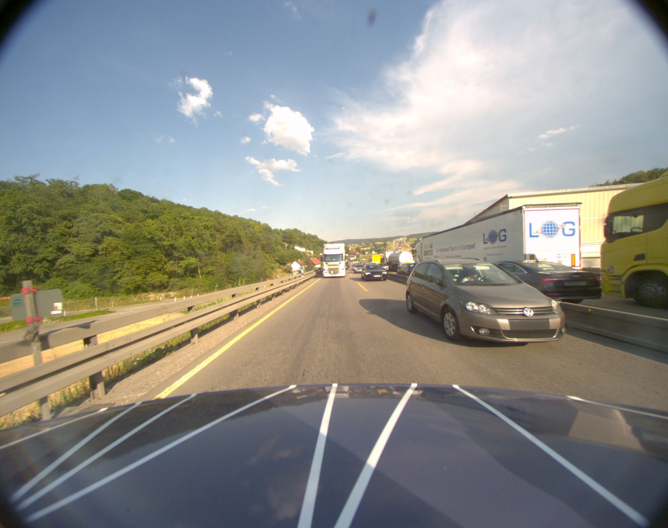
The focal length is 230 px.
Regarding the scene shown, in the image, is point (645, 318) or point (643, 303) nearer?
point (645, 318)

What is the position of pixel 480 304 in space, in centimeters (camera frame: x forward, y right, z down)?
(432, 268, 70)

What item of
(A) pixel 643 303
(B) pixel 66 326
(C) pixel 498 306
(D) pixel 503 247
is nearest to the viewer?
(C) pixel 498 306

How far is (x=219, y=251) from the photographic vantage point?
79.0 metres

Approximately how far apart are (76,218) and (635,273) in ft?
320

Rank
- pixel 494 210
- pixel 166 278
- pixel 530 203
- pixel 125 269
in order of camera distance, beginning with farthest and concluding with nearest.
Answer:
pixel 166 278, pixel 125 269, pixel 494 210, pixel 530 203

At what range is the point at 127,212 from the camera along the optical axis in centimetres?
6609

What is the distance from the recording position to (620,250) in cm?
722

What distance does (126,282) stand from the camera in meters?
58.2

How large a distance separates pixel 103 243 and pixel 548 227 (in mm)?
80714

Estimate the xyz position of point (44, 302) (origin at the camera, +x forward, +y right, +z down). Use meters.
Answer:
(53.16, -65.87, 8.05)

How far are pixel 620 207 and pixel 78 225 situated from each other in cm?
8769

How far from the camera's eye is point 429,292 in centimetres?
546

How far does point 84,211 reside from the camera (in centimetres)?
5922

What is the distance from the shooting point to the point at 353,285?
17954 mm

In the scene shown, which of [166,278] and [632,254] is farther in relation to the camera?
[166,278]

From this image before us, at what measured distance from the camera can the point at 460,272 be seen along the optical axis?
233 inches

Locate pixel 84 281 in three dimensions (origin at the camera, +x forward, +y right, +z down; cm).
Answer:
(5805, -6213, 379)

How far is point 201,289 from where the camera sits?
236 ft

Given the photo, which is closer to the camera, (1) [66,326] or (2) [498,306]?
(2) [498,306]

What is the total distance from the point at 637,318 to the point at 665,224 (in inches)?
102

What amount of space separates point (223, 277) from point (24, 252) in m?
43.0

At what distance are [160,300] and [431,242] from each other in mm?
66557
